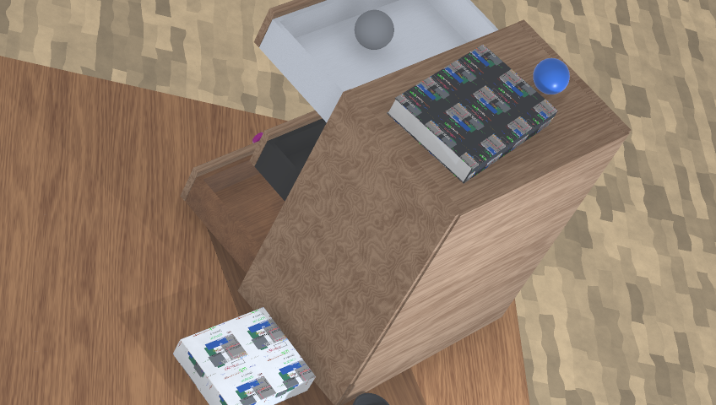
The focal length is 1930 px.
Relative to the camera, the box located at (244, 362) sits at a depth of 9.9 feet.
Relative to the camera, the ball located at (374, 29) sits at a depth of 9.9 feet.
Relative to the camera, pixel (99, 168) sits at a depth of 10.6 feet.
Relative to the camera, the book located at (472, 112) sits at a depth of 9.4 feet.
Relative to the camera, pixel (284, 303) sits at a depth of 10.2 feet.
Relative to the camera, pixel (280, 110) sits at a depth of 15.8 feet.
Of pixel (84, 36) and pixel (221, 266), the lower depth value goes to pixel (221, 266).
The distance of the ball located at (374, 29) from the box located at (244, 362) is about 1.8 feet.
